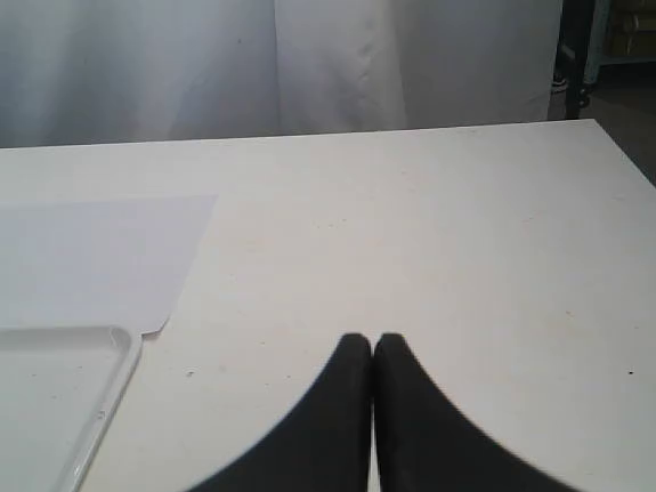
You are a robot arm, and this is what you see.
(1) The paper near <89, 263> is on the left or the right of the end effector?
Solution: Left
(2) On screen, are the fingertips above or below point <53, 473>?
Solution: Above
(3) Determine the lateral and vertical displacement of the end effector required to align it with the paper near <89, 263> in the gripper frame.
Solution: Left 22.7 cm / down 10.2 cm
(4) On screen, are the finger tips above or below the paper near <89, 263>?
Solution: Below
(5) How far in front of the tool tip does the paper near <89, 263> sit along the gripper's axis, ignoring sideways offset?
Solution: 34.3 cm
